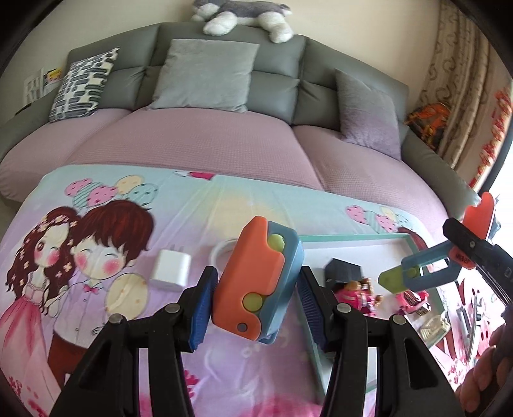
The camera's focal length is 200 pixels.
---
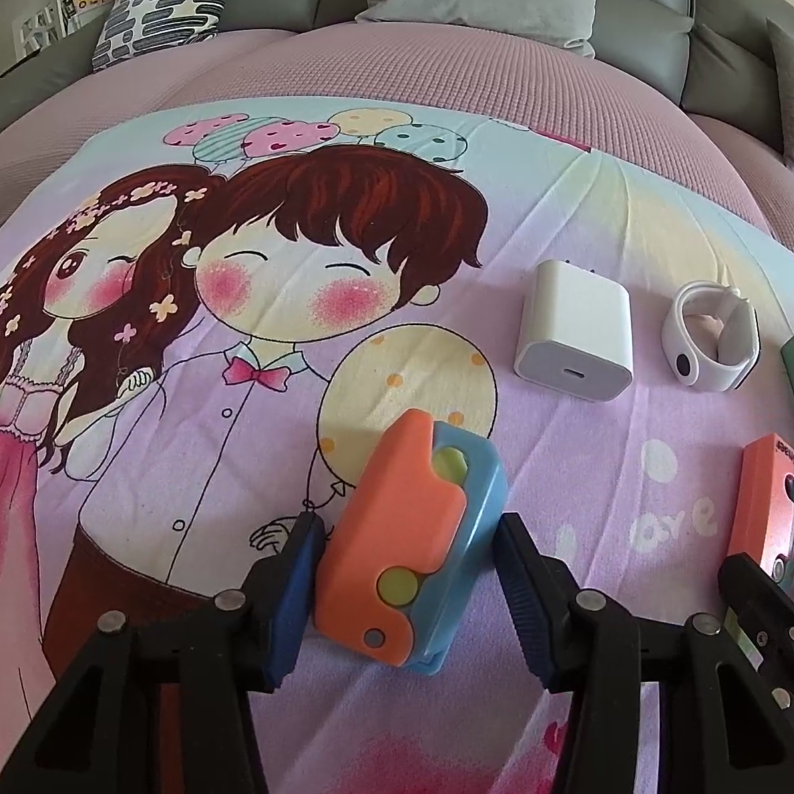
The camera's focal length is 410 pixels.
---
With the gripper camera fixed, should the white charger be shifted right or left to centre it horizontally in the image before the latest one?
right
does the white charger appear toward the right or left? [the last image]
right
